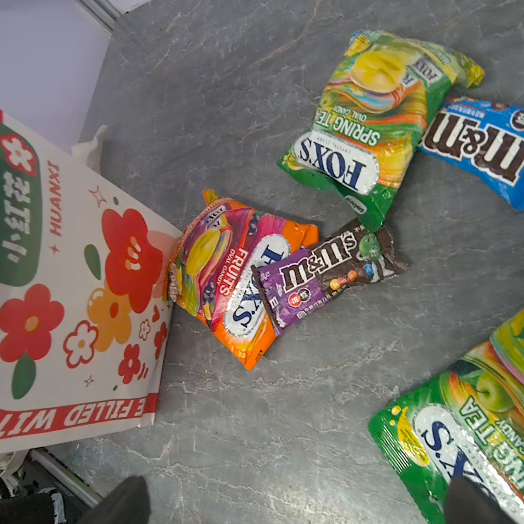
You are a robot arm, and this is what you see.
> If a robot sorting these two by position mixed up its rule and ordered them left-to-right instead of right-to-left, which comes first, the purple candy pack at [353, 258] or the blue pack at [508, 142]?
The purple candy pack
> Scanning the photo from the right edge inward, does the blue pack at [508, 142] show up later than the purple candy pack at [353, 258]?
No
